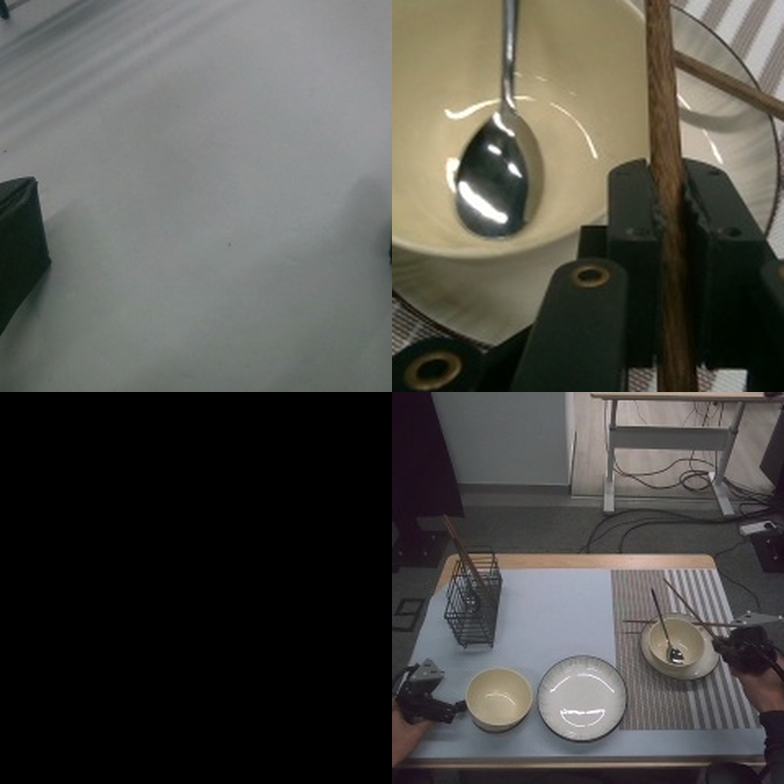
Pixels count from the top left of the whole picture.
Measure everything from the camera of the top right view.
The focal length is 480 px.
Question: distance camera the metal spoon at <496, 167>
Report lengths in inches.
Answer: 7 inches

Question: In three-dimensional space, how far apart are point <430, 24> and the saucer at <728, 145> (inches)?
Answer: 5 inches

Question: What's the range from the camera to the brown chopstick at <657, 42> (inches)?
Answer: 5 inches

